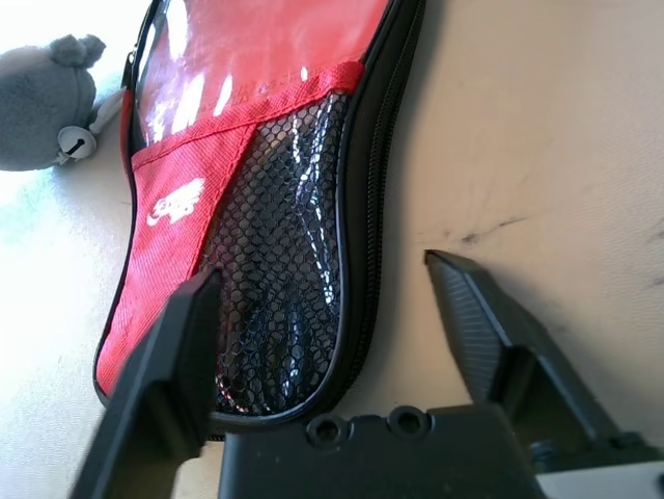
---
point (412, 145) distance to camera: 158mm
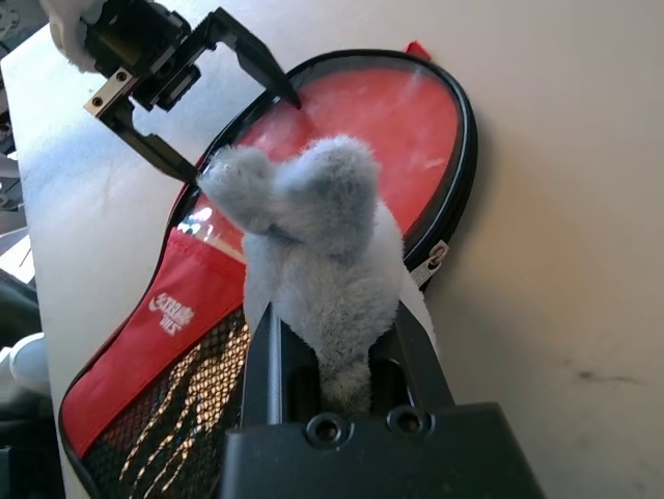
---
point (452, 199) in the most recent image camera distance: 208mm
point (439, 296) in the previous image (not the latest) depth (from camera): 128mm
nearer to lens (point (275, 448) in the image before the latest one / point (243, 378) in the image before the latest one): Point (275, 448) in the image before the latest one
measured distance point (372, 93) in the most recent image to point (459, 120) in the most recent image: 69mm
